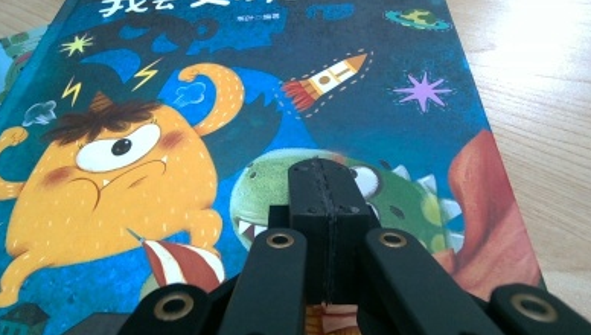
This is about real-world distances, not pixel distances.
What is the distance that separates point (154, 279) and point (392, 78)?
0.390 ft

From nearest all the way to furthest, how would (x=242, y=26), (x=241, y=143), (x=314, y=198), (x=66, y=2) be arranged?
1. (x=314, y=198)
2. (x=241, y=143)
3. (x=242, y=26)
4. (x=66, y=2)

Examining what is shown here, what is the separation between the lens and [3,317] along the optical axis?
105 millimetres

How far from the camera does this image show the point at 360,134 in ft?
0.42

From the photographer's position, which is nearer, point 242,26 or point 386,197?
point 386,197

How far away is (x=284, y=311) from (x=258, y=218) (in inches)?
2.57

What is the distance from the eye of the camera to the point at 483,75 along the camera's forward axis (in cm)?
17.4

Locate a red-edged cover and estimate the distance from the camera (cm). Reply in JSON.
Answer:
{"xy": [492, 213], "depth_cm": 9.2}

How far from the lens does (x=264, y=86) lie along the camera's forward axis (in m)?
0.14

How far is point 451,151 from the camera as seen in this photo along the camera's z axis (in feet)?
0.34

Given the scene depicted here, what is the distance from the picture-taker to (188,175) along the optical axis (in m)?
0.13

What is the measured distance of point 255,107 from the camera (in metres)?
0.14

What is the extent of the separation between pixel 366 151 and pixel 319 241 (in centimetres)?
5.8

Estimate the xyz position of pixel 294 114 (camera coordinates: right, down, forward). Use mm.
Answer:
(0, -21, 136)

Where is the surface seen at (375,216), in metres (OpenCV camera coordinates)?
(0.020, 0.012, 0.083)

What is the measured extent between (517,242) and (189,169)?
0.355ft

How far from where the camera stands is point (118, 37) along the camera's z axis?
17.4 cm

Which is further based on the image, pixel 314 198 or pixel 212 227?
pixel 212 227
